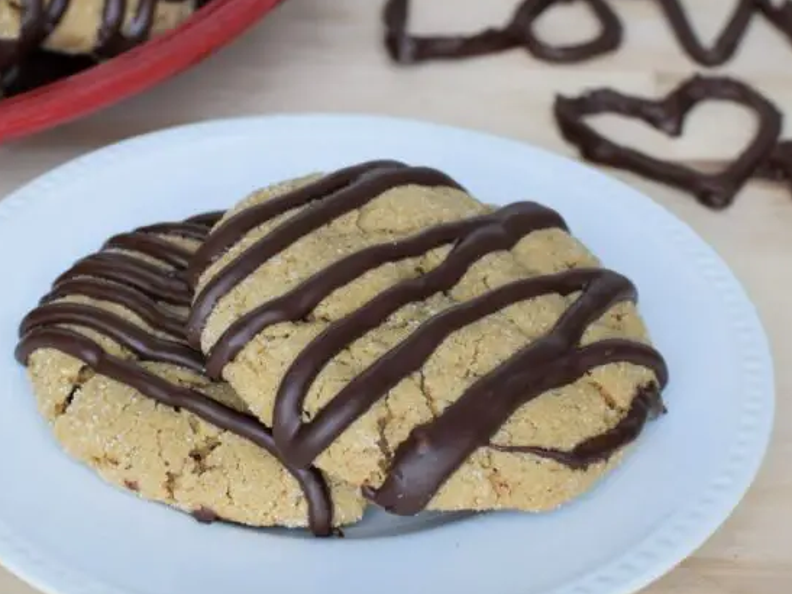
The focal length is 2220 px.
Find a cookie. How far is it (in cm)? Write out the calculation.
Pixel: (423, 339)
Edge pixels: (196, 260), (650, 415)
Apparent size = √((650 − 196)² + (415 − 260)²) = 480 px
Real size ≈ 8.5 cm
Distance from the camera = focal length × real size / apparent size = 2220 × 8.5 / 480 = 39.3 cm
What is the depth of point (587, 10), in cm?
58.4
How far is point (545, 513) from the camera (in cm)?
38.7
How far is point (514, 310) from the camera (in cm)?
40.0
